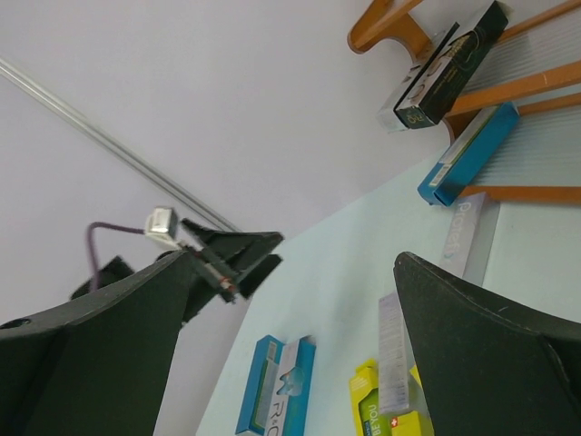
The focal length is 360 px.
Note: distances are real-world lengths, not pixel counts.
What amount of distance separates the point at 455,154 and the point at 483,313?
542 mm

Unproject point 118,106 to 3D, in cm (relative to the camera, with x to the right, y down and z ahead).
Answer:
(-44.2, -28.5, 88.4)

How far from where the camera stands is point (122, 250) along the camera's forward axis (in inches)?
35.51

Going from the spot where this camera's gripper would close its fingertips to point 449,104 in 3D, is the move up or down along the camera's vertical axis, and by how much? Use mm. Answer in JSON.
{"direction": "up", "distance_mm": 168}

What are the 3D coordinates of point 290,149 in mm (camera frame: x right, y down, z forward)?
(-9, -170, 853)

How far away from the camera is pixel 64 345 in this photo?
2.74 inches

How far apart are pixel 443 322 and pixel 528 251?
0.394 m

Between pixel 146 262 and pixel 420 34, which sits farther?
pixel 146 262

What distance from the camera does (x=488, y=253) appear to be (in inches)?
18.19

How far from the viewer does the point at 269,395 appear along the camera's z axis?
24.75 inches

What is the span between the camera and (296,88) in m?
0.733

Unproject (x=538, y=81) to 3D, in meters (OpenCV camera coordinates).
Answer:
(0.284, -0.161, 0.407)

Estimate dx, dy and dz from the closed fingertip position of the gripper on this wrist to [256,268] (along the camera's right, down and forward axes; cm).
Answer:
(-5.4, 5.3, 36.3)

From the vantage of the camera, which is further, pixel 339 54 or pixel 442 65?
pixel 339 54

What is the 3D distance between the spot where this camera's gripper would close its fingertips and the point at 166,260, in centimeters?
5.0

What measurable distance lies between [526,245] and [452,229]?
9.5 centimetres

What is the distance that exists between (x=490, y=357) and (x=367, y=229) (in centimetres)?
69.8

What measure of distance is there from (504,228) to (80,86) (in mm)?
963

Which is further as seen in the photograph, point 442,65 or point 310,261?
point 310,261

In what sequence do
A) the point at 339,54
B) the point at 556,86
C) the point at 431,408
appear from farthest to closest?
the point at 339,54 → the point at 556,86 → the point at 431,408

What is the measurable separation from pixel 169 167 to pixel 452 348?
39.77 inches

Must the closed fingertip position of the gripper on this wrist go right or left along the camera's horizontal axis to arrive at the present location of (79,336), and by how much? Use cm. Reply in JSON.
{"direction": "left", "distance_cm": 4.4}

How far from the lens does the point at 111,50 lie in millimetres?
769

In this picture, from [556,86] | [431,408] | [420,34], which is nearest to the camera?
[431,408]

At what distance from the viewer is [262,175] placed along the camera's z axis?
941 mm

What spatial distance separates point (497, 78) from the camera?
468 mm

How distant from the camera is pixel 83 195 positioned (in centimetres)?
89.6
